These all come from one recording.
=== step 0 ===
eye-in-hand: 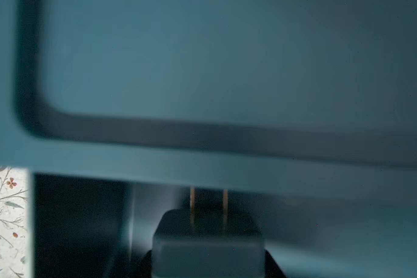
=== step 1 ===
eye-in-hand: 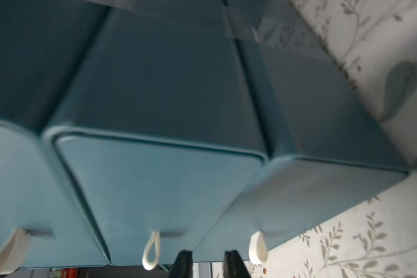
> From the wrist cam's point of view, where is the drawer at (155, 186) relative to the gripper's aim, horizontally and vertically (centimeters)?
Left: 2.4 cm / up: 3.5 cm
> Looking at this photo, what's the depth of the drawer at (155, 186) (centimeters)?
8.5 cm
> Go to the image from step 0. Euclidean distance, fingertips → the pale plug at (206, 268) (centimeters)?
2.9 cm
